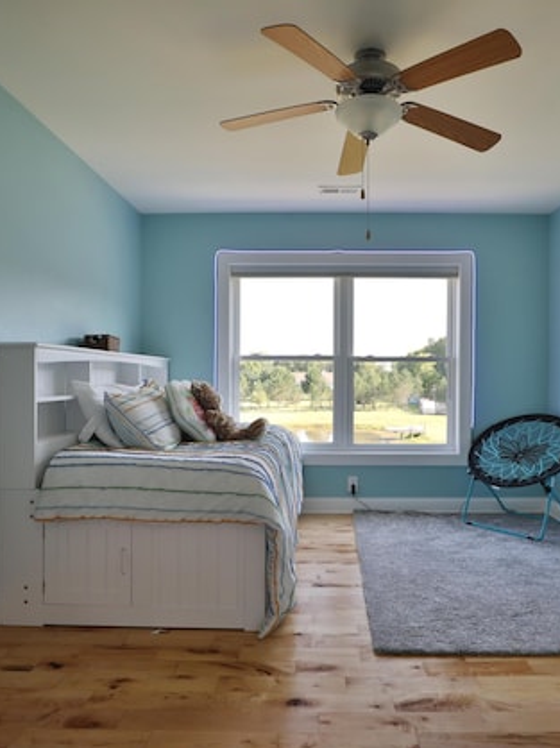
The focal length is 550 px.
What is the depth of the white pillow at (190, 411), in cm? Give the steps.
Opposite edges: (173, 380), (201, 442)
True size ≈ 38.4 cm
Apparent size = √((201 − 173)² + (442 − 380)²) = 68 px
Distance = focal length × true size / apparent size = 550 × 38.4 / 68 = 310.6 cm
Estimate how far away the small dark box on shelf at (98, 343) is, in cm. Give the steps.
Opposite edges: (81, 339), (120, 343)
True size ≈ 23.5 cm
Apparent size = √((120 − 81)² + (343 − 339)²) = 39 px
Distance = focal length × true size / apparent size = 550 × 23.5 / 39 = 331.4 cm
